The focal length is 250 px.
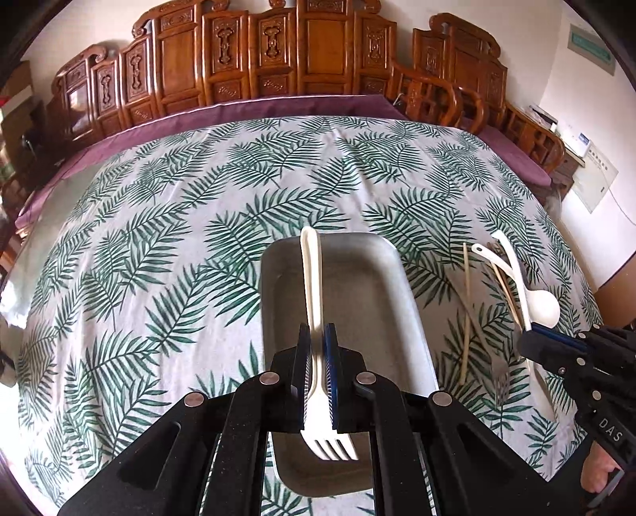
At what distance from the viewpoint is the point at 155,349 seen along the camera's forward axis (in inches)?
7.92

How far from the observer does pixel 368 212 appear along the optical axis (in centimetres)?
32.0

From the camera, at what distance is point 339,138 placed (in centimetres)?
43.9

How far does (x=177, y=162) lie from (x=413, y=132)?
0.540 m

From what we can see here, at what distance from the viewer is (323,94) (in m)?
0.951

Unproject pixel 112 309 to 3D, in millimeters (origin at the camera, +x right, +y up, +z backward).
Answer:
(-251, -48, -218)

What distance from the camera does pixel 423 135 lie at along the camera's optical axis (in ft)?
1.636

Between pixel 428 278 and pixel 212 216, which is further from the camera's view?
pixel 212 216

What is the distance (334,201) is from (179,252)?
0.711 feet

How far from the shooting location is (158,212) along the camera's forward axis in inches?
12.12

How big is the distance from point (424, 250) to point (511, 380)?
20.0 centimetres

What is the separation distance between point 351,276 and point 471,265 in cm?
17.2

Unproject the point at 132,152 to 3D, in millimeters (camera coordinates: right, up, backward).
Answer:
(-465, 296, -429)

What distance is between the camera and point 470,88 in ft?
2.971

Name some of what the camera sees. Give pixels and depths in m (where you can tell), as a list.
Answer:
- white soup spoon (543,306)
- grey rectangular tray (370,294): 0.247 m
- white plastic fork (311,278)
- leaf-print tablecloth (159,246): 0.271 m

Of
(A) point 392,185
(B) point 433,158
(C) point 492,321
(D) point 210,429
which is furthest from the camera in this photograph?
(B) point 433,158

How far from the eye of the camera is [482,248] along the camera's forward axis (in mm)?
284

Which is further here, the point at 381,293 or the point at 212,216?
the point at 212,216
